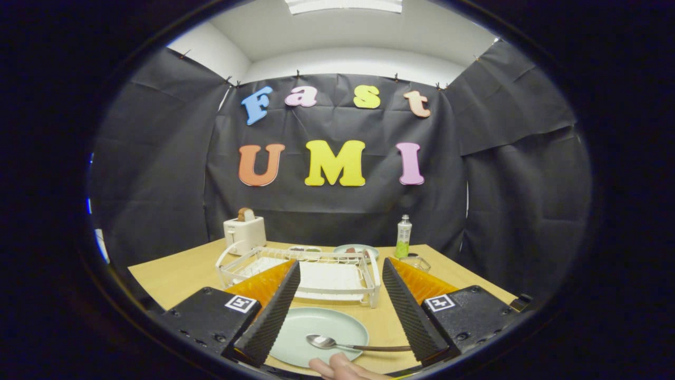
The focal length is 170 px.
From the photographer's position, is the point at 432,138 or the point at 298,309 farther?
the point at 432,138

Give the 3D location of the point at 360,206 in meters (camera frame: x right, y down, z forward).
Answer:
(0.099, 0.077, 0.927)

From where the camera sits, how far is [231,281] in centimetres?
30.2

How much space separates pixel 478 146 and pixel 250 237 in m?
1.32

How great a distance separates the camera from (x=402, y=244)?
0.64 metres

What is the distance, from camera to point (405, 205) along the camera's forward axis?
0.92 meters

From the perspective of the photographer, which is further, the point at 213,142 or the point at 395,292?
the point at 213,142

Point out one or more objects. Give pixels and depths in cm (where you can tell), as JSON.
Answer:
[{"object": "white wire dish rack", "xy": [316, 277]}, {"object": "white toaster", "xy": [244, 234], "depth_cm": 55.9}, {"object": "clear glass jar", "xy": [416, 261]}, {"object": "small bottle", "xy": [403, 236], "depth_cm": 63.5}, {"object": "wooden table", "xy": [174, 274]}, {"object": "pale green plate", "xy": [300, 330]}]

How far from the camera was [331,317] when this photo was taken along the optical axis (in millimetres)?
254

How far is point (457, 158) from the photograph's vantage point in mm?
913

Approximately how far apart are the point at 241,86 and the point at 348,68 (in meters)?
0.88

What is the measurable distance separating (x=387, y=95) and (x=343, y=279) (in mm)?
1244

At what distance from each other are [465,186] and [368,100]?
0.91 m

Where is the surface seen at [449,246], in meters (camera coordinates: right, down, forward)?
(0.681, 0.378, 0.874)

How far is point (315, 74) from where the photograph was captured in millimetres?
950

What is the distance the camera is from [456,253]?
863mm

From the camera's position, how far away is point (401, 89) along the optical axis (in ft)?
3.18

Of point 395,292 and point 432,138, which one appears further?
point 432,138
